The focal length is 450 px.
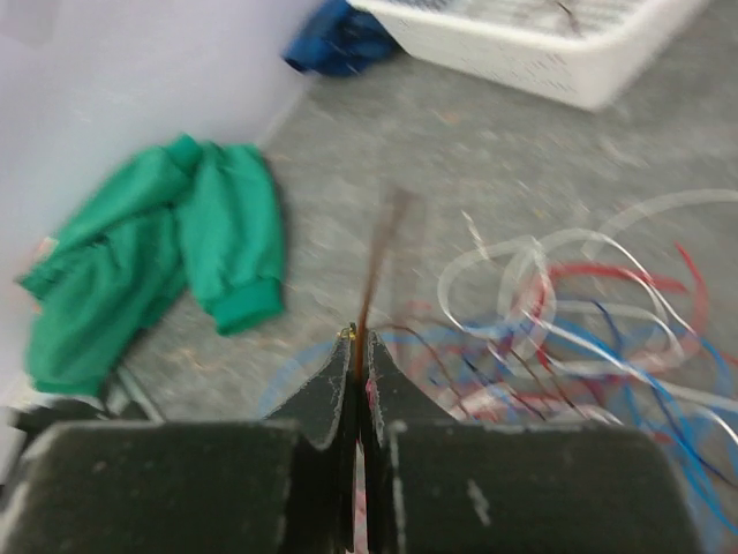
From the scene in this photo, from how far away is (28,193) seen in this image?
0.540 meters

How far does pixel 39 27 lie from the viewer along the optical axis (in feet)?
1.605

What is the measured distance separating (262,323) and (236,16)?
44.3cm

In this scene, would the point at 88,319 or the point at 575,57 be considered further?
the point at 88,319

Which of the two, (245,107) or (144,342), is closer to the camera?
(144,342)

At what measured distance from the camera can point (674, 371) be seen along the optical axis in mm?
288

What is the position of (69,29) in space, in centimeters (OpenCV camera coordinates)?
(-33.7, -28.2, 50.6)

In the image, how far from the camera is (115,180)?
571 millimetres

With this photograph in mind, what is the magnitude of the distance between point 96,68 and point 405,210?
41.6cm

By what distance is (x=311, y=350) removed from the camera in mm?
425

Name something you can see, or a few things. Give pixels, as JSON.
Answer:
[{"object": "dark strand", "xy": [378, 254]}]

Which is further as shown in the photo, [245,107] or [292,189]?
[245,107]

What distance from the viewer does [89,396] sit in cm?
52.8

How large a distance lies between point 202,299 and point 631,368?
15.09 inches

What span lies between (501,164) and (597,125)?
0.090 metres

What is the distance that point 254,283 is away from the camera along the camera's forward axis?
18.00 inches

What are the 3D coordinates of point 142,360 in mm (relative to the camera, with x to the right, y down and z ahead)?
(-263, 97, 526)

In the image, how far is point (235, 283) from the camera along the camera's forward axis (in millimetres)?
455
